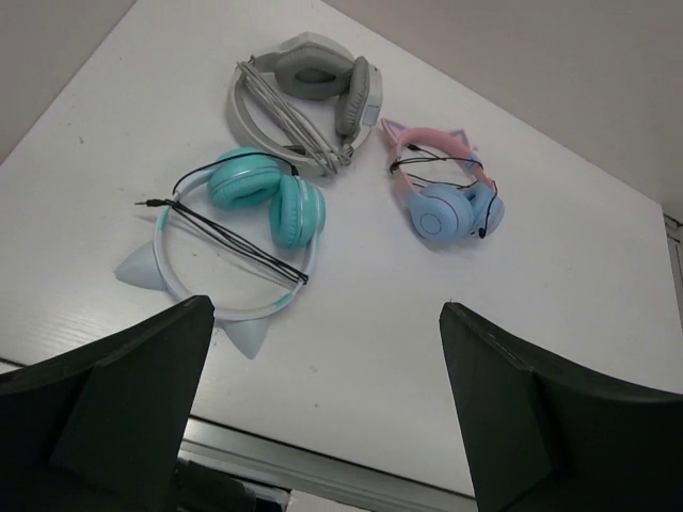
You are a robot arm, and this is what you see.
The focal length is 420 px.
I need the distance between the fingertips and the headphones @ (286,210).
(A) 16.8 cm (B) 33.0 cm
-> B
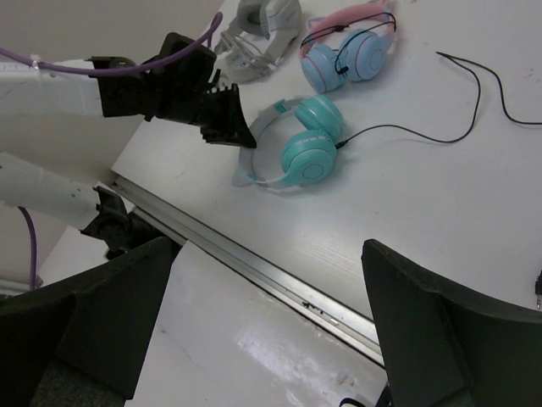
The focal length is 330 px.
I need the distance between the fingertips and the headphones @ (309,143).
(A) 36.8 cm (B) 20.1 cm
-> A
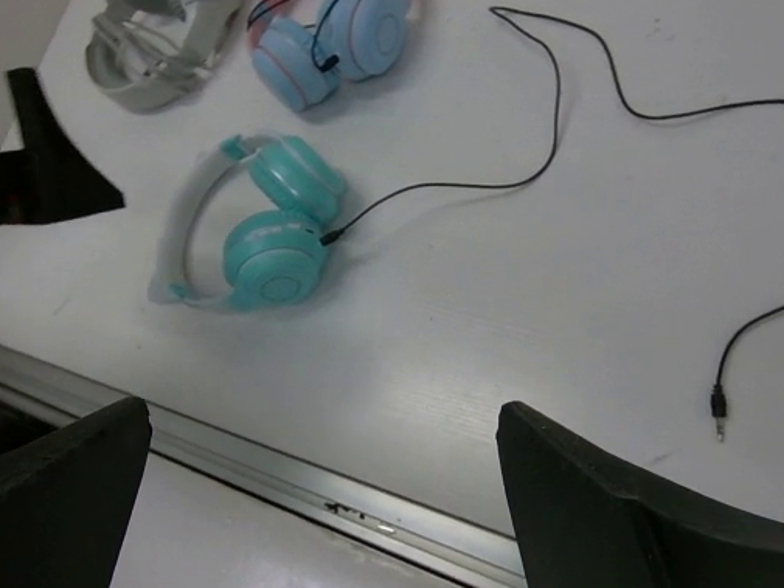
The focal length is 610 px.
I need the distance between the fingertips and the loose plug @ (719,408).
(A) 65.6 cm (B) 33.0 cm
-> B
